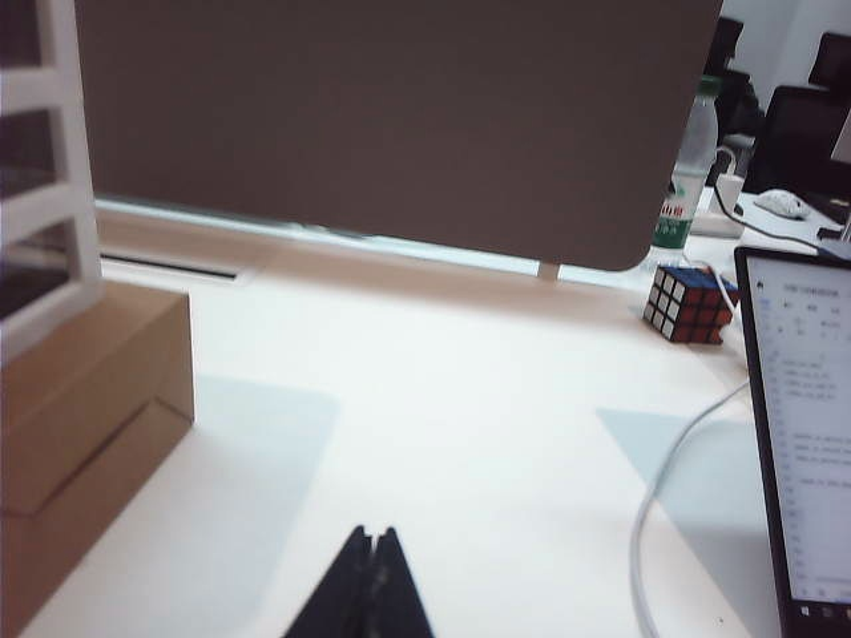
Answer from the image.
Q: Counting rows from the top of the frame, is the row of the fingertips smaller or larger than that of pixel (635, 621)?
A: smaller
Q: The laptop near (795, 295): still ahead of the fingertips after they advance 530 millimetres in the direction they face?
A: no
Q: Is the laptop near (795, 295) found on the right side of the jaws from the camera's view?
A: yes
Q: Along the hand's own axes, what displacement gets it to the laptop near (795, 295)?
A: right: 211 millimetres, down: 89 millimetres, forward: 244 millimetres
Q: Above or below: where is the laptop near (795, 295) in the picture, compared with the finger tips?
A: above
